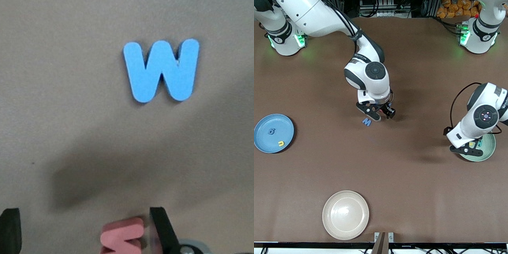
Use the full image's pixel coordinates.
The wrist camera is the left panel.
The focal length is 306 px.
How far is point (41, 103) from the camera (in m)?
0.17
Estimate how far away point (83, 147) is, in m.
0.17
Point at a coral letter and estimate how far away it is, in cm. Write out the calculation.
Location: (121, 249)
Endpoints: (102, 245), (141, 250)
Apparent size = √((141 - 102)² + (250 - 245)²) = 39 px
Actual size ≈ 2.3 cm
Distance = focal length · actual size / apparent size = 306 · 2.3 / 39 = 18.0 cm
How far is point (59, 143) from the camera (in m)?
0.17
